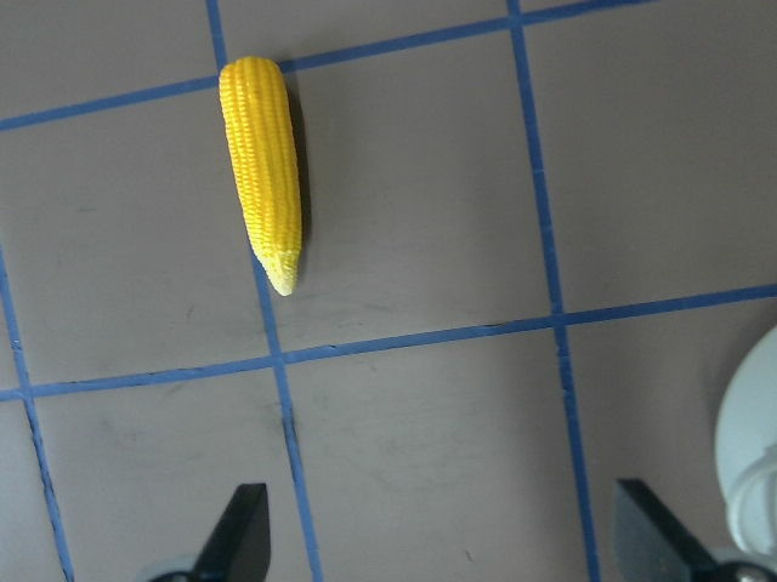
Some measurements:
In the gripper's camera frame, the direction toward the corn at (x=251, y=90) is up.
